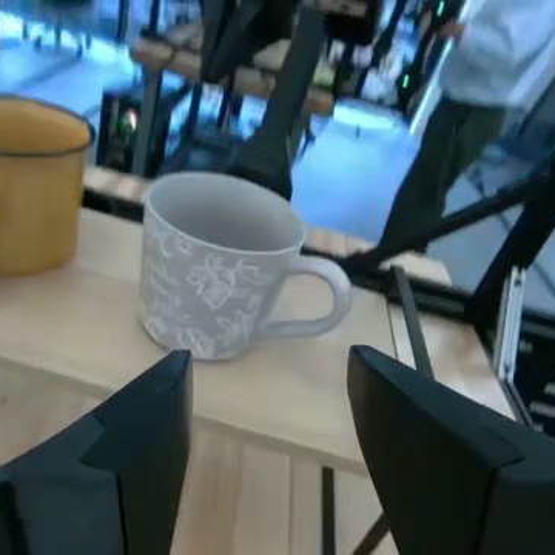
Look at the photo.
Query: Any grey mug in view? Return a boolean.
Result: true
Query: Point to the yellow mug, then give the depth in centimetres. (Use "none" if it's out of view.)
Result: (0, 181), 30.0 cm
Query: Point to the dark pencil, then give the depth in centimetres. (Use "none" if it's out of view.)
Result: none
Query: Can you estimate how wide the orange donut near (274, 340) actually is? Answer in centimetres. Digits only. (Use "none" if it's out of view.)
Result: none
